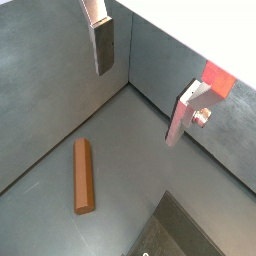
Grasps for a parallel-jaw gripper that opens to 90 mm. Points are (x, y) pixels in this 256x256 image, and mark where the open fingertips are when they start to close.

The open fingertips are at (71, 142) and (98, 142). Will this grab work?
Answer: No

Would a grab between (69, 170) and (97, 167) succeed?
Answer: Yes

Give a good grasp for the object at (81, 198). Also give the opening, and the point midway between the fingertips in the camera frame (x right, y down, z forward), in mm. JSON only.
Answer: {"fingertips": [[69, 180], [98, 173]], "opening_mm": 54, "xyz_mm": [-76, 66, 290]}

